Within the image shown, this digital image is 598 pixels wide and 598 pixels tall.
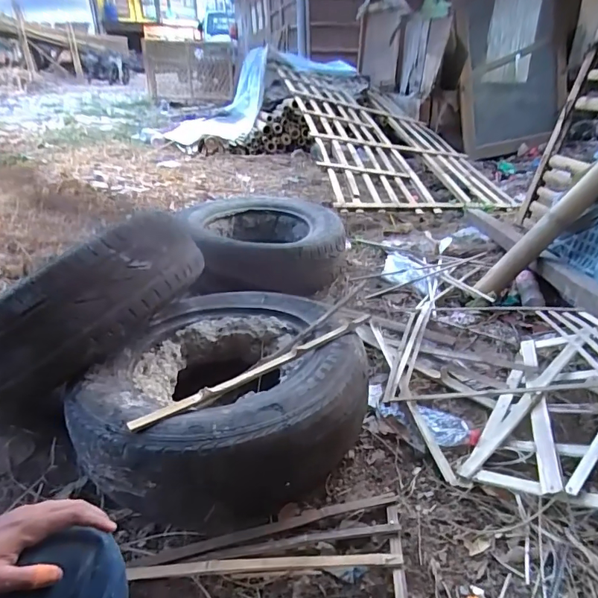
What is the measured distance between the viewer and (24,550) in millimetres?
428

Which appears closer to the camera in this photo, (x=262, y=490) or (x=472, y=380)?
(x=262, y=490)

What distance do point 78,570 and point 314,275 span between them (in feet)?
4.031

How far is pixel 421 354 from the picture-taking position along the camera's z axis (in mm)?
1167

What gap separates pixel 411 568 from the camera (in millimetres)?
689

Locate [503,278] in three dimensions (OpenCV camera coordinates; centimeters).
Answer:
(72.6, -7.2, 158.3)

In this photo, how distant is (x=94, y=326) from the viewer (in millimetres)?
825

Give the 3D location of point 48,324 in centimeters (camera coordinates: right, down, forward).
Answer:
(-44.0, 4.6, 81.5)

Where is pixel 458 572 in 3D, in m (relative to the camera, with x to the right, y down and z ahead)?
(0.252, 0.432, 0.677)

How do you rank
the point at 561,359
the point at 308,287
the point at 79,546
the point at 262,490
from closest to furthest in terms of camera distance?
the point at 79,546 < the point at 262,490 < the point at 561,359 < the point at 308,287

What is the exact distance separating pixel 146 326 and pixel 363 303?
0.714 m

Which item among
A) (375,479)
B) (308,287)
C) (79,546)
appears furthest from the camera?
(308,287)

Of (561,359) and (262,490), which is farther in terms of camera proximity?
(561,359)

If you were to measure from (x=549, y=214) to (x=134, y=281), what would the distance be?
134.1cm

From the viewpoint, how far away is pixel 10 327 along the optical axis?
815 mm

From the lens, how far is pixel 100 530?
477mm

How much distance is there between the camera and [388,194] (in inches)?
109.56

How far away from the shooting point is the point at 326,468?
0.791 metres

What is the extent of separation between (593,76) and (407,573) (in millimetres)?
2278

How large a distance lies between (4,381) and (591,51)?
2542mm

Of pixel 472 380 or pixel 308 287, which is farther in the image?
pixel 308 287

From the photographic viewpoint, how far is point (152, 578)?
660 mm

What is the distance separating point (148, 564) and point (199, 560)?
0.078 meters
